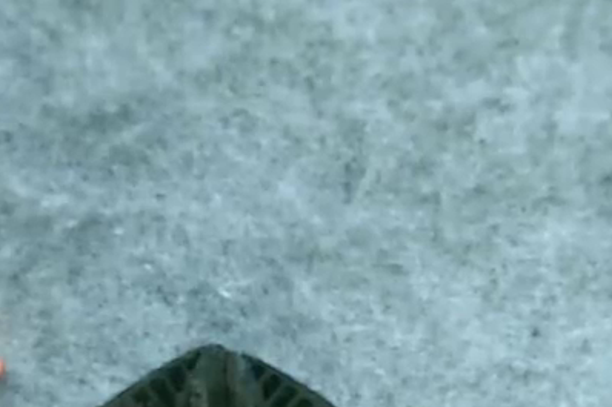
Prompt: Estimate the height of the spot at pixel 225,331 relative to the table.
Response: 0.0 cm.

